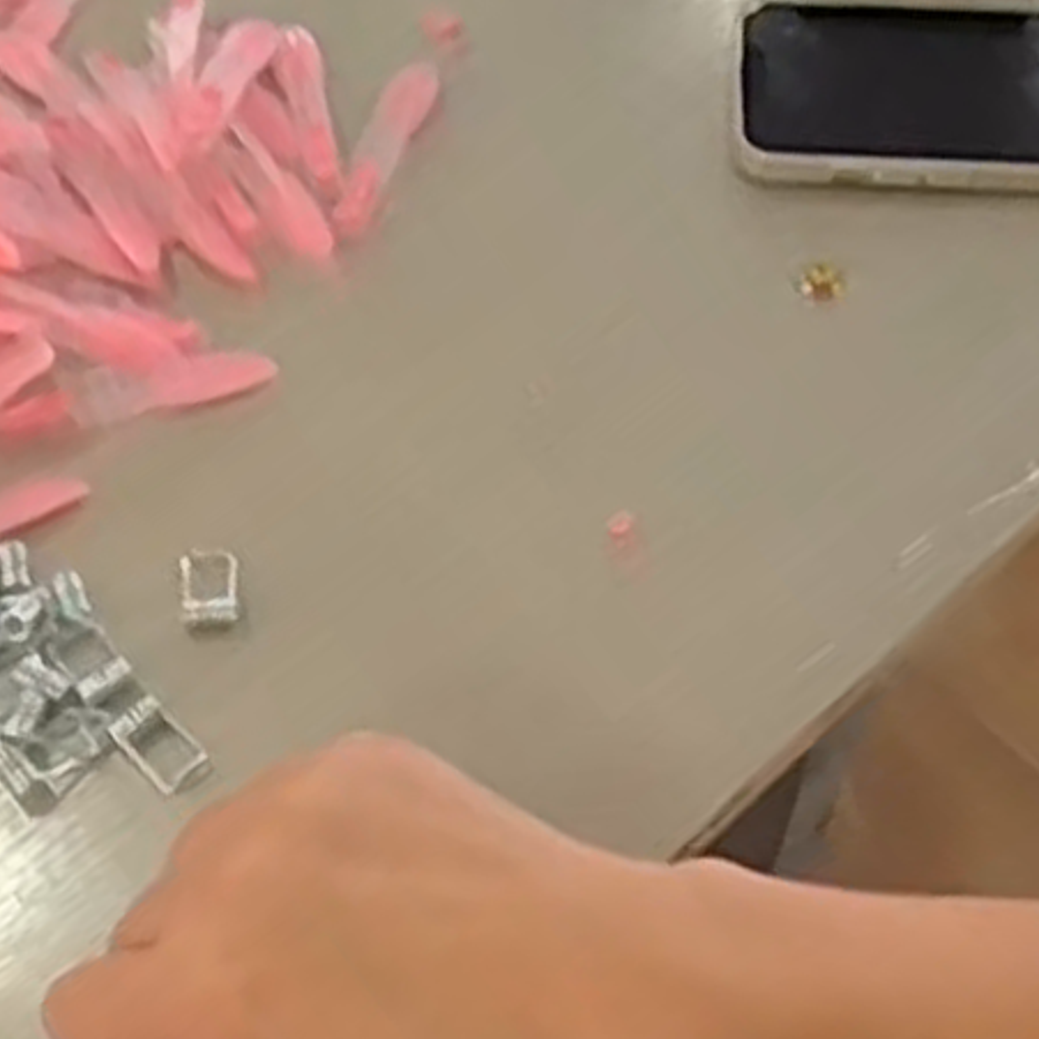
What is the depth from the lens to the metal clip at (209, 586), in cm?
41.0
